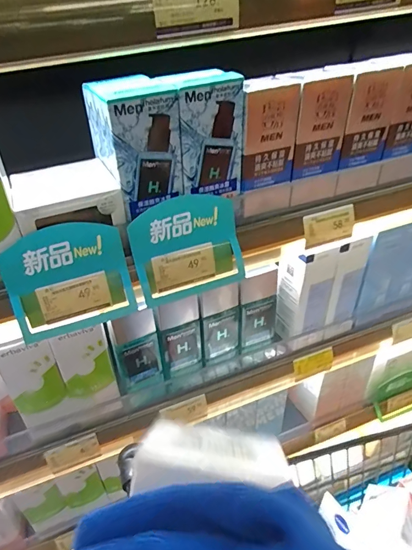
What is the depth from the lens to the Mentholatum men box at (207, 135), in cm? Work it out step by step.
Edge pixels: (210, 82), (217, 195)
Actual size parallel to the image plane ≈ 10.6 cm
Size in the image = √((217 - 210)² + (195 - 82)²) = 113 px
Focal length ≈ 380 px
Distance = focal length · actual size / size in the image = 380 · 10.6 / 113 = 35.6 cm
